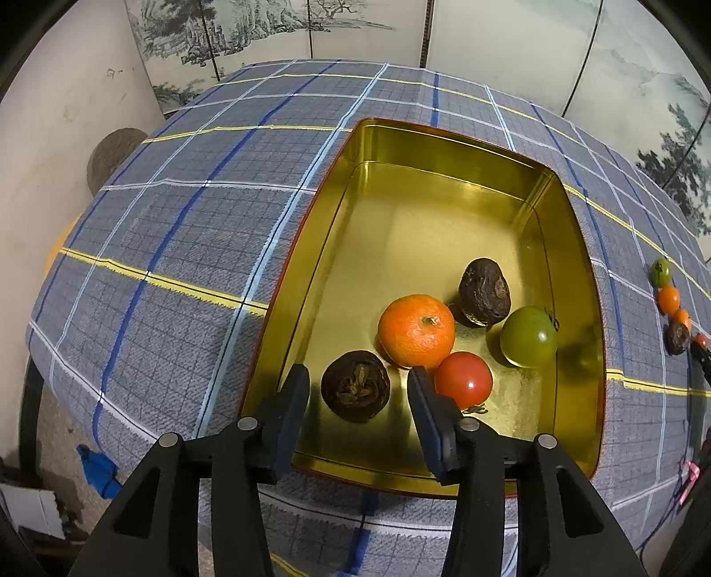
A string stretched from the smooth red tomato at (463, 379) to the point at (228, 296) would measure 6 inches.
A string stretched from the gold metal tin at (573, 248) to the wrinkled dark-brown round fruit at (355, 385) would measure 7 inches.
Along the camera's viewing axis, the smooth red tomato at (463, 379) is 5 inches out.
